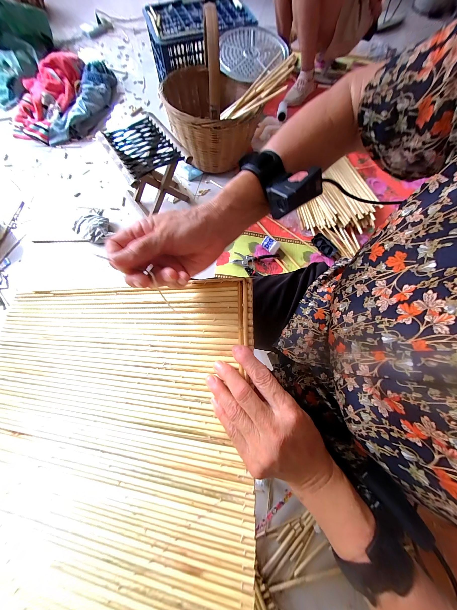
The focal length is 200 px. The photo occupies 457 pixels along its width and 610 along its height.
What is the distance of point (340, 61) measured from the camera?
4.072 feet

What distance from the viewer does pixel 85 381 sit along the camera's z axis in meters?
0.302

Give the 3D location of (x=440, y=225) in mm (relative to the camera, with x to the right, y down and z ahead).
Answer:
(176, -65, 167)

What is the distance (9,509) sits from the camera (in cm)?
27.8

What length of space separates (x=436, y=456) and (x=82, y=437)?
0.387m

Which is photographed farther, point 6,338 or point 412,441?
point 6,338

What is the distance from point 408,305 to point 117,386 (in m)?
0.351

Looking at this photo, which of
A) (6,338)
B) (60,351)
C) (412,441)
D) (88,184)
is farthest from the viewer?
(88,184)

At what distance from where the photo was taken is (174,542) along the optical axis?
22.1cm

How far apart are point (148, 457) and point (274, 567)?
58.5cm

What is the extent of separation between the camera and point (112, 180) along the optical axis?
0.905m

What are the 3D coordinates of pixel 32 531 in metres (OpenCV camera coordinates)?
(-0.256, 0.296, 0.263)

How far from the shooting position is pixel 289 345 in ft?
1.044

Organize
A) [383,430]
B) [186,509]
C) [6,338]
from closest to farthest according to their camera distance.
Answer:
[383,430] < [186,509] < [6,338]

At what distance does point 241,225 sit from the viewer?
24.2cm

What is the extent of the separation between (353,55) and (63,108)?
170.1 cm

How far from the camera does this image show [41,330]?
0.355m

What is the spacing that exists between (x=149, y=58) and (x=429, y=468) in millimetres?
1893

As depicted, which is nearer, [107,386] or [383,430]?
[383,430]

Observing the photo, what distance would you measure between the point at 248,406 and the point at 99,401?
0.225 m

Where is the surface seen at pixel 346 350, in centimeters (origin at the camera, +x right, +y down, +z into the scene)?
(13.3, 5.1, 22.7)

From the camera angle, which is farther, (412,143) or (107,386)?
(107,386)

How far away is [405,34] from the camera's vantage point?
1569mm
